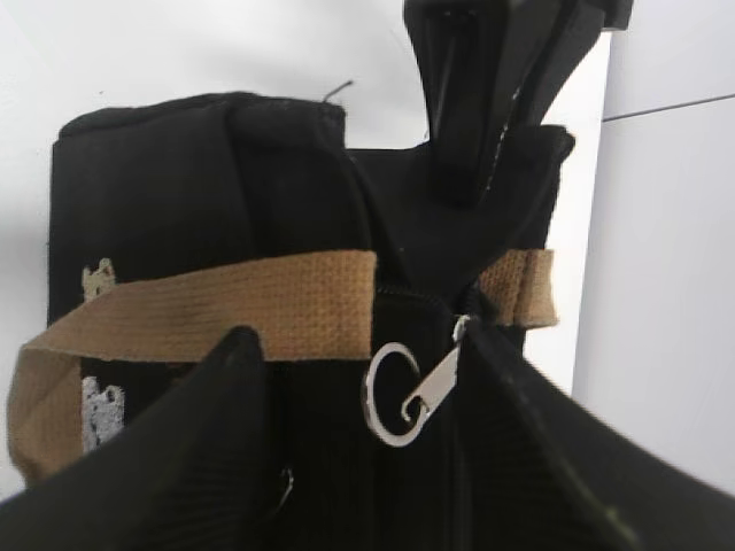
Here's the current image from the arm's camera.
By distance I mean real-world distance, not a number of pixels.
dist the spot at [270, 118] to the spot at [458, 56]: 7.0 cm
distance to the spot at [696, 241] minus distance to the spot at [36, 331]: 24.8 cm
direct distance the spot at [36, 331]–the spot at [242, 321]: 16.6 cm
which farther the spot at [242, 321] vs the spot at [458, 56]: the spot at [458, 56]
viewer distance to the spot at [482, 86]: 17.4 cm
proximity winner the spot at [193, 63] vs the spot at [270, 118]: the spot at [270, 118]
